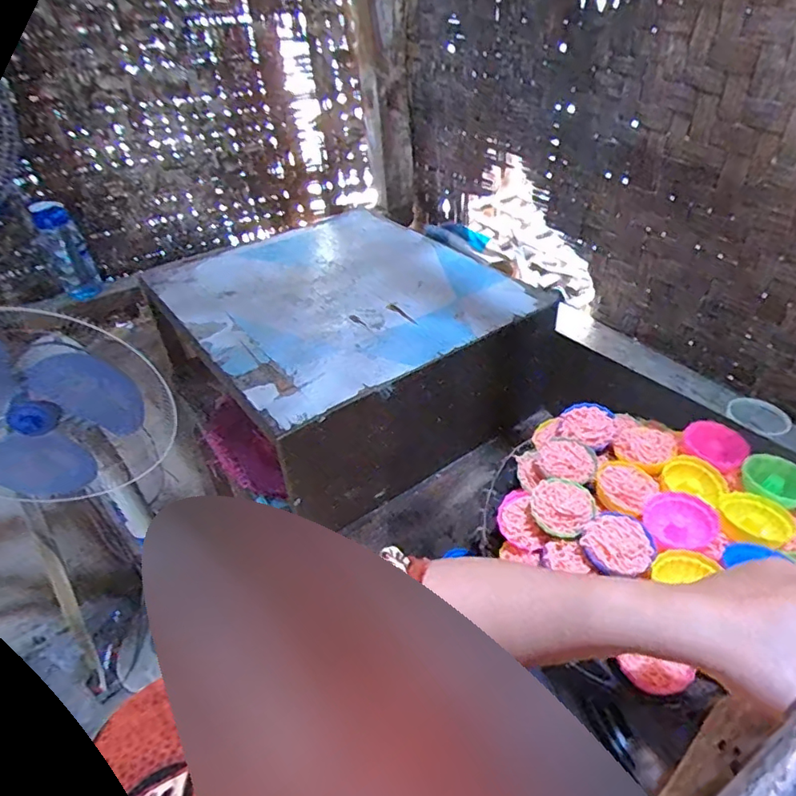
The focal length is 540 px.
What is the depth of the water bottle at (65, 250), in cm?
115.7
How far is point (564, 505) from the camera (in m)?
0.519
